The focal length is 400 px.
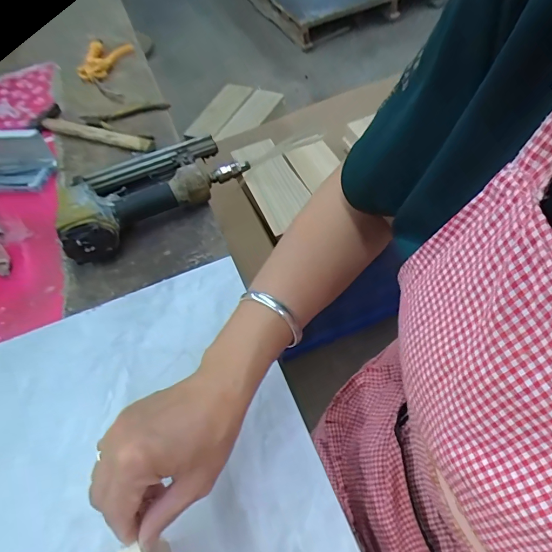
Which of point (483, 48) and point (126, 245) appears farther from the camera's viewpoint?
point (126, 245)

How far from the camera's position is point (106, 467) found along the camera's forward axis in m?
0.258

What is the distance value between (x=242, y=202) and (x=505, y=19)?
0.565 metres

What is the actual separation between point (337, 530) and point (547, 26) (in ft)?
1.147

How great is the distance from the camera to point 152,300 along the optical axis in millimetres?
460

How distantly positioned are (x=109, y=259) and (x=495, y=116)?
0.453 metres

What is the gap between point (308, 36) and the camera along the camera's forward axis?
6.440 feet

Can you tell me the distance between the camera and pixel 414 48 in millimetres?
2044

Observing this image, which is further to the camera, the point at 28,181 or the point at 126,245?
the point at 28,181

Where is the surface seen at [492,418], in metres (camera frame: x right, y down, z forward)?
(0.089, 0.059, 0.164)

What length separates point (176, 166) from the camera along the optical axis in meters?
0.575

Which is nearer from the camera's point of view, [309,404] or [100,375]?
[100,375]

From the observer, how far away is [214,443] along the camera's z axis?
0.264 metres

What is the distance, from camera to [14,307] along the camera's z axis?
49.3 cm

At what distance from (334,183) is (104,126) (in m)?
0.495

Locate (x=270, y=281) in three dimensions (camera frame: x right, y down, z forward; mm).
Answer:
(-4, 5, 336)

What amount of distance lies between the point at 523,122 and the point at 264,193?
2.248ft

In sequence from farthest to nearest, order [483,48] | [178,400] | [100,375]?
1. [100,375]
2. [178,400]
3. [483,48]

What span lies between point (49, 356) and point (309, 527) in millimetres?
314

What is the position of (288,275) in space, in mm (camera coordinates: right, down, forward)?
(11, 0, 336)

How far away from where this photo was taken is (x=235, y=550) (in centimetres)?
31.7

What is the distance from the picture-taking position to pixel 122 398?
0.396 meters

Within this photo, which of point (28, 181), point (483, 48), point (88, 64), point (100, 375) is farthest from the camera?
point (88, 64)
